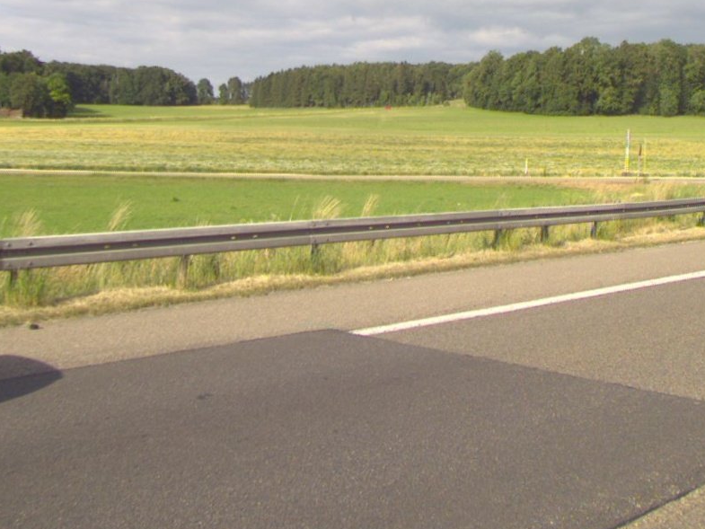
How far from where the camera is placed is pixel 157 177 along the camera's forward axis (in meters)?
64.8

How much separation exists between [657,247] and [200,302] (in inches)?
367

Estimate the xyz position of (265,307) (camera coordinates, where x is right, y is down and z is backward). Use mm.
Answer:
(-911, 417, -9316)

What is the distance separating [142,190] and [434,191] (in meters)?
17.9

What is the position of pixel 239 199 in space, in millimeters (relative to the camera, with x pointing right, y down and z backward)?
(-6061, -3354, -47568)

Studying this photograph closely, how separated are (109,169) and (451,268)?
66.2 metres

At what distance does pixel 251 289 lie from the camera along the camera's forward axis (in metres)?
10.4

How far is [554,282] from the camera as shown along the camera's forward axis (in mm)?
11265

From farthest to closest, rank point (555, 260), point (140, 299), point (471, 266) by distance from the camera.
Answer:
1. point (555, 260)
2. point (471, 266)
3. point (140, 299)

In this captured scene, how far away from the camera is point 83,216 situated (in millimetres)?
38100

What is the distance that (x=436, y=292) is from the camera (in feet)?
34.0

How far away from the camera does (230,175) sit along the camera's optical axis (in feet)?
213

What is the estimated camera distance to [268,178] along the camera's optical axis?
210ft

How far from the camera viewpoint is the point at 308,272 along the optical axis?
11485mm

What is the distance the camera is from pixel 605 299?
391 inches

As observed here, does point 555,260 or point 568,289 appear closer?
point 568,289

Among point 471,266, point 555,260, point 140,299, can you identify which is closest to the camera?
point 140,299

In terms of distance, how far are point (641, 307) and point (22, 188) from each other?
52696 millimetres

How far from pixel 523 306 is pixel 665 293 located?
203 cm

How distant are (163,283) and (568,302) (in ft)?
14.8

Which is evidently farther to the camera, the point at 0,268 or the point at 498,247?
the point at 498,247

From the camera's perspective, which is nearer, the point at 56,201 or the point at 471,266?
the point at 471,266

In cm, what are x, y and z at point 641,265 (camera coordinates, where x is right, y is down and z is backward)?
(419, 0, -1307)
